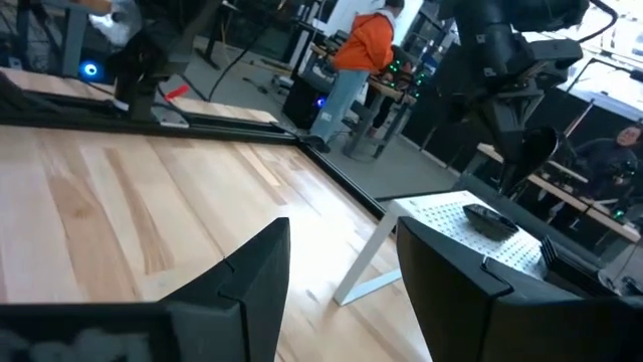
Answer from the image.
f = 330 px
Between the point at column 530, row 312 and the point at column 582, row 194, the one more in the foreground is the point at column 530, row 312.
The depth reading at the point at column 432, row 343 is 0.08m.
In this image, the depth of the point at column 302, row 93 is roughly 3.76m.
